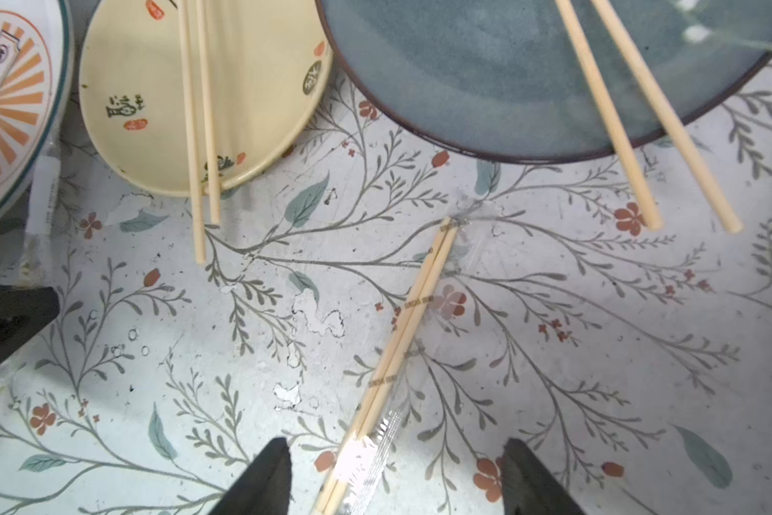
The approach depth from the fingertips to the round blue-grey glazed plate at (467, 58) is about 12.8 centimetres.
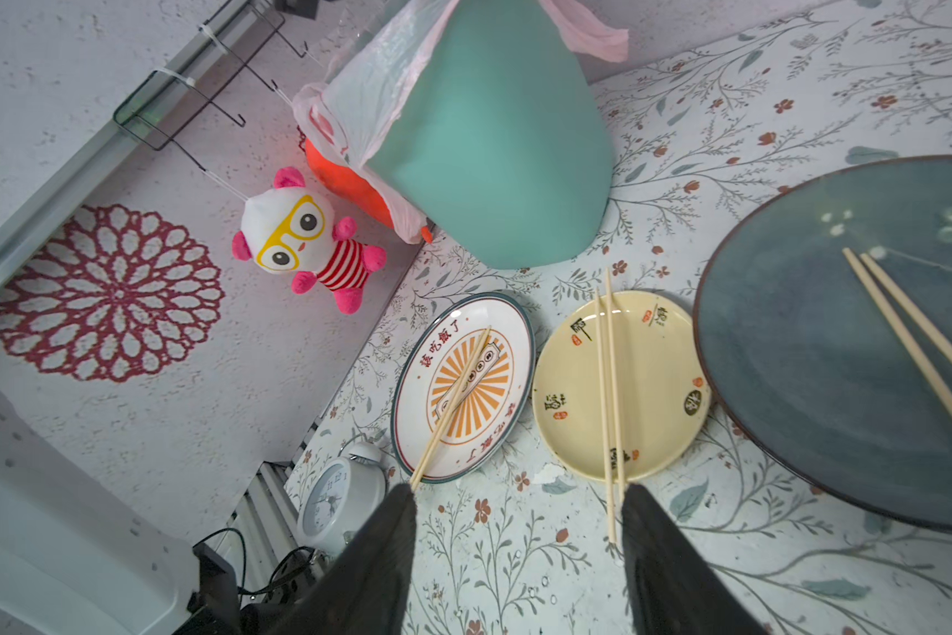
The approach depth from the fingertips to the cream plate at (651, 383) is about 17.7 centimetres.
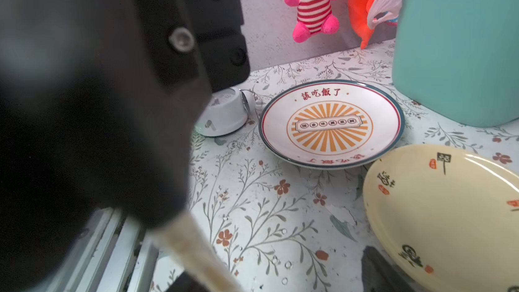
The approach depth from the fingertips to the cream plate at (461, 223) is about 7.5 centimetres.
